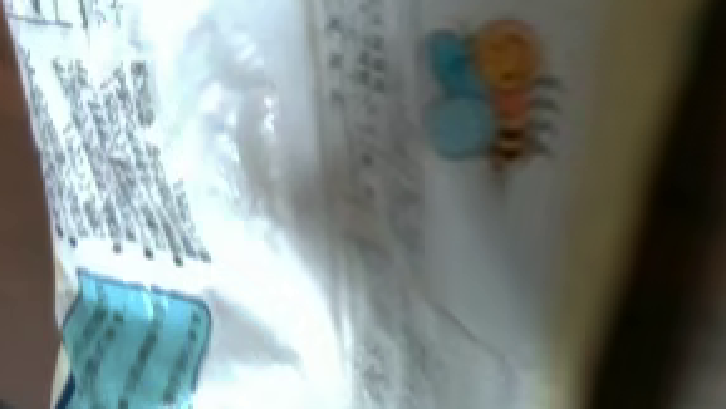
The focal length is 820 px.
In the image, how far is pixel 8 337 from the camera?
22.2 cm

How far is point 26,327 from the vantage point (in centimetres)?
21.7

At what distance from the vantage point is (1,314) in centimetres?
22.1

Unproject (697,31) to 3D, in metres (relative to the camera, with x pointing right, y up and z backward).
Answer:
(0.051, 0.026, -0.119)

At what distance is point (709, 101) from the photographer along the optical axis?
0.12 metres

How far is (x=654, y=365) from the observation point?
13.4 centimetres

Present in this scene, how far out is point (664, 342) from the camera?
0.433ft

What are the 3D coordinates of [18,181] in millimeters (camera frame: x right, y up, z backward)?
(-85, 6, -207)

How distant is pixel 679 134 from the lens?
4.86 inches

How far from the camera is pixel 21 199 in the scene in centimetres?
20.8

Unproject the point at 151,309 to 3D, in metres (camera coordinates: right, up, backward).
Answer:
(-0.037, -0.018, -0.148)

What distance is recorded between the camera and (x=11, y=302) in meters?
0.22
